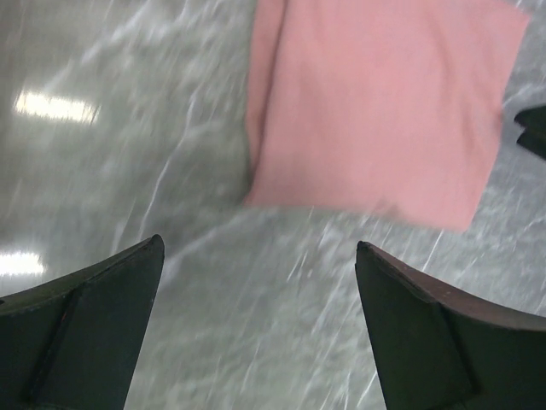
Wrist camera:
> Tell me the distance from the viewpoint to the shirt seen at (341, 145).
26 centimetres
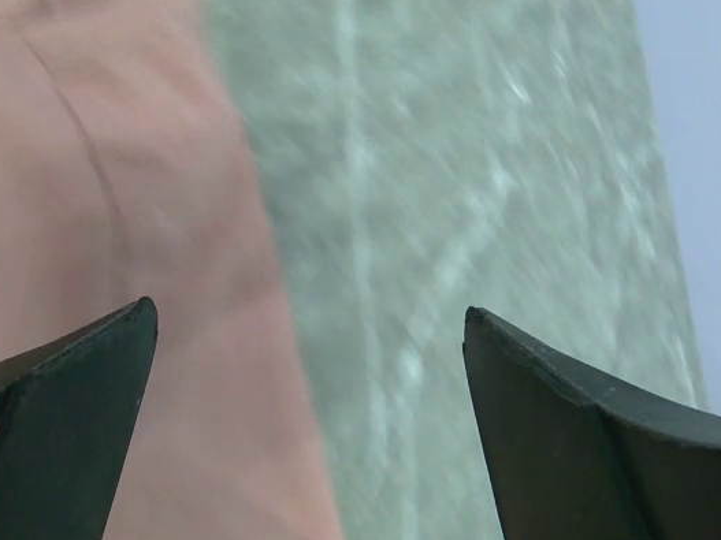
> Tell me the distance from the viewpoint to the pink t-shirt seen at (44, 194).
19 centimetres
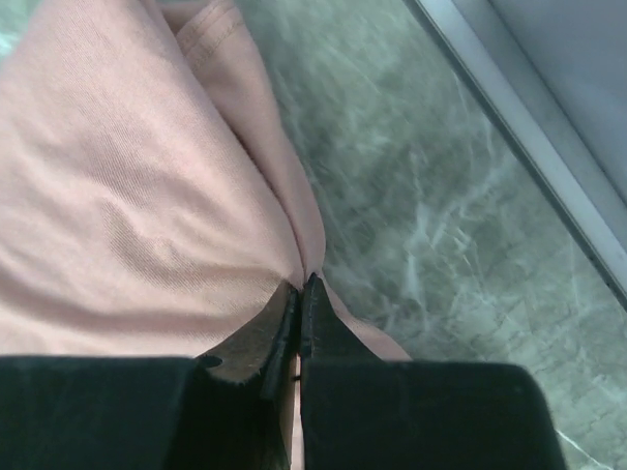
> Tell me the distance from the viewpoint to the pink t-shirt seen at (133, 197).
15 centimetres
